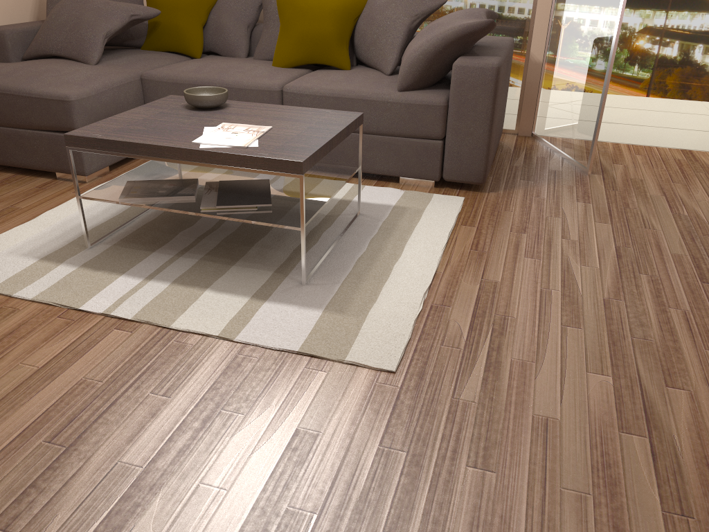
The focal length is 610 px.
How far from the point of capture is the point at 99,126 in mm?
2782

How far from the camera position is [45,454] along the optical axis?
1.75m

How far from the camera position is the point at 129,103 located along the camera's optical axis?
3.94 meters

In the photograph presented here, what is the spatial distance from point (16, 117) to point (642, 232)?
360 centimetres

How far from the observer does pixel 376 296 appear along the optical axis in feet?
8.45

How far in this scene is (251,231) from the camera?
123 inches

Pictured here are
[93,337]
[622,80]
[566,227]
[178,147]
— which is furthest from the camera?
[622,80]

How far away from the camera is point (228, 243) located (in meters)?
2.99

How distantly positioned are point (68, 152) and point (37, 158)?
4.05 ft

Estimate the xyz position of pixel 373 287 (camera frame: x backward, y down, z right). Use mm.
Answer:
(-2643, 91, 82)

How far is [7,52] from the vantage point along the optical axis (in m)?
4.23

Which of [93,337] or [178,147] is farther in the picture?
[178,147]

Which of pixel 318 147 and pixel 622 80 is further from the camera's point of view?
pixel 622 80

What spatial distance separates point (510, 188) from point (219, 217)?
1.96m

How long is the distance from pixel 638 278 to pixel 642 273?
0.18 ft

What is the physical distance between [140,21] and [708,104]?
5.28m

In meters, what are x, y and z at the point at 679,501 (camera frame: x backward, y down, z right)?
(-1.65, 0.63, 0.87)

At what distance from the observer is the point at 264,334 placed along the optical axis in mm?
2297

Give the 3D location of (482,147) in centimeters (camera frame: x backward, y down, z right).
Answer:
(-356, -69, 74)

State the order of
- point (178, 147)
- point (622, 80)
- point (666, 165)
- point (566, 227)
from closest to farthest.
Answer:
point (178, 147) → point (566, 227) → point (666, 165) → point (622, 80)

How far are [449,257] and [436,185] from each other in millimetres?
1004

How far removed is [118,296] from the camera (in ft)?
8.28

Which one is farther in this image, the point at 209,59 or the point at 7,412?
the point at 209,59
